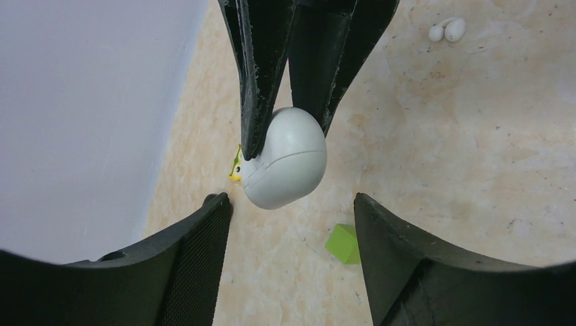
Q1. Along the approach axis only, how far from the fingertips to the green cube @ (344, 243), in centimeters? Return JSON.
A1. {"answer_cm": 2.7}

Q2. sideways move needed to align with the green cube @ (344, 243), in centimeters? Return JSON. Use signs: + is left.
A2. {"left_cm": -4.4}

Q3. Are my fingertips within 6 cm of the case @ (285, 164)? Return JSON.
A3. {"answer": true}

